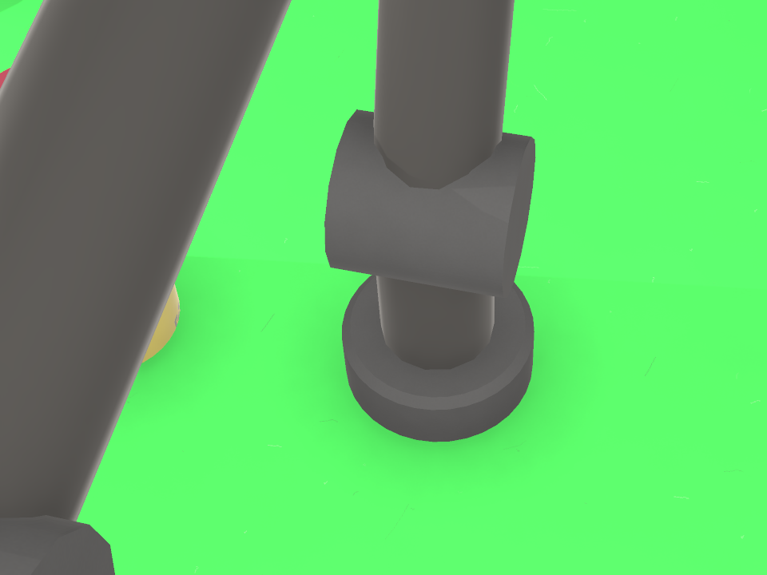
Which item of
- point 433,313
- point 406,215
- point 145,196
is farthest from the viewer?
point 433,313

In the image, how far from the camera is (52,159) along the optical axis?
1.003 feet

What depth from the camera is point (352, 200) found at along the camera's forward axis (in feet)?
1.927

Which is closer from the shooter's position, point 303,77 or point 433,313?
point 433,313

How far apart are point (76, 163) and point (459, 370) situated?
1.237ft

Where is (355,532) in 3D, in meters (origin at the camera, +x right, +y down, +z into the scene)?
(-0.012, 0.107, 0.660)

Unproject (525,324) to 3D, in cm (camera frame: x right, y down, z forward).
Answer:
(6.4, 1.7, 67.8)

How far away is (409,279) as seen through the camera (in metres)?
0.606

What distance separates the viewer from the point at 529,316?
2.241 ft

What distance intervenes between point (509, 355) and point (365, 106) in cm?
20.2

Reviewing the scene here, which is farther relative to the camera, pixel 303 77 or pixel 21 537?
pixel 303 77

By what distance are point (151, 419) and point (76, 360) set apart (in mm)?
407

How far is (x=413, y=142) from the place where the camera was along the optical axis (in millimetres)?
572

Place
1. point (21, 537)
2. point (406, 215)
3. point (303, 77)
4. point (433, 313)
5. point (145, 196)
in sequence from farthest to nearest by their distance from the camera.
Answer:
point (303, 77) > point (433, 313) > point (406, 215) > point (145, 196) > point (21, 537)

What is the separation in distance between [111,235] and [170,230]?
0.016 m

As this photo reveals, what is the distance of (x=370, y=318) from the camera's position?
68.5cm

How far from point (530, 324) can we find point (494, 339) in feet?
0.064

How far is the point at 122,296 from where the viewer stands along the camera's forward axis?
12.06 inches

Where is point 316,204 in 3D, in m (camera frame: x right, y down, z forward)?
(-0.034, -0.043, 0.772)

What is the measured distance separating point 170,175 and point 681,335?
44.0 centimetres

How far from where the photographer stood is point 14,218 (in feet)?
0.987

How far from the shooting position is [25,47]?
327mm

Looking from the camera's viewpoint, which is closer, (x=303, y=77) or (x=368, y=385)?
(x=368, y=385)
